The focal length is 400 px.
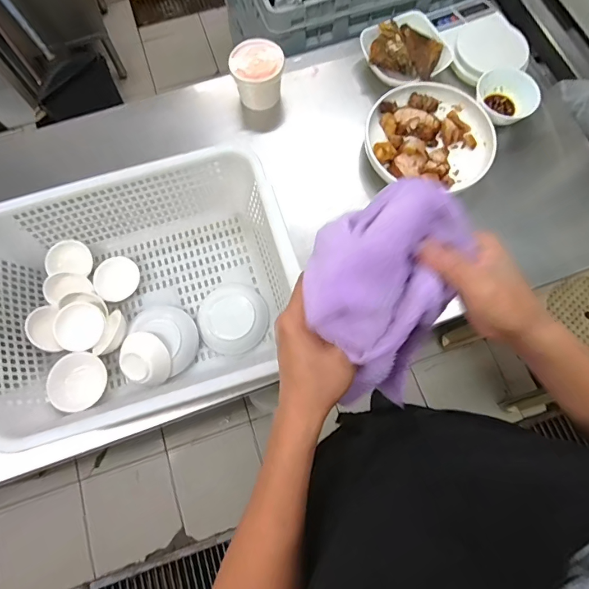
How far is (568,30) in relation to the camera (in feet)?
2.58

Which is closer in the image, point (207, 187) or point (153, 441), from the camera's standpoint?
point (207, 187)

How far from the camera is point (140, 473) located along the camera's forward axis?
1375 millimetres

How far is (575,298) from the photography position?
3.392 ft

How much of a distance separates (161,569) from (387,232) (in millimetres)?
1456

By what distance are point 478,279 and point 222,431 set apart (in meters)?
1.29

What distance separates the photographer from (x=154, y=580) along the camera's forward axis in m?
1.29

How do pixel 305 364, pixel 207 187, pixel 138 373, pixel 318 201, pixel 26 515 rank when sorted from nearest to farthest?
pixel 305 364 → pixel 138 373 → pixel 207 187 → pixel 318 201 → pixel 26 515

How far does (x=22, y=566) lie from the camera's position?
130.1 cm

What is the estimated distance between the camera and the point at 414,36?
2.422 ft

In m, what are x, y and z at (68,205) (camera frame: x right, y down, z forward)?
(-0.341, -0.135, 0.596)

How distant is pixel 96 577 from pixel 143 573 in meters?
0.15

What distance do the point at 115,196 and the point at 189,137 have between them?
231 mm

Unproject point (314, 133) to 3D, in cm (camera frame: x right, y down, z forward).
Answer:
(4.0, -32.6, 79.7)

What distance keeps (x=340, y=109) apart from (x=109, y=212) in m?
0.48

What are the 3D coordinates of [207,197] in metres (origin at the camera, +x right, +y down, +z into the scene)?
(-0.145, -0.163, 0.660)

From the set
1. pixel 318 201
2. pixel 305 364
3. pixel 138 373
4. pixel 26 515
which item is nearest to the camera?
pixel 305 364

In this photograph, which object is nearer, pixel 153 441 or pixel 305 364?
pixel 305 364

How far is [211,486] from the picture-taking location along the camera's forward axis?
1.38 m

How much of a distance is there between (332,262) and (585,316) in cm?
102.6

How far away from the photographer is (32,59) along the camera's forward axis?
4.964ft

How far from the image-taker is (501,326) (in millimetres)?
320

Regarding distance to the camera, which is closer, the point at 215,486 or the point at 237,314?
the point at 237,314
